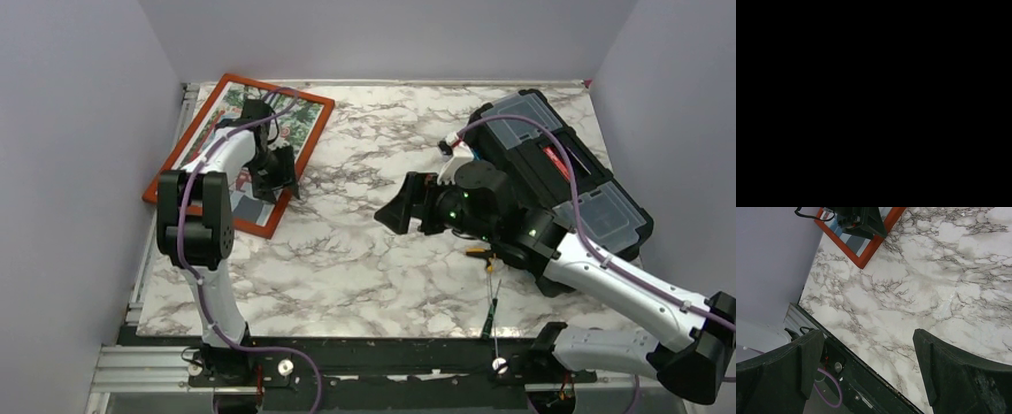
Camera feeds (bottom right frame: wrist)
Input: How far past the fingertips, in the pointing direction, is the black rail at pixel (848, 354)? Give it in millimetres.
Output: Around 137mm to go.
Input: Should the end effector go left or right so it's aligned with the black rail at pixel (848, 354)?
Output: Should be left.
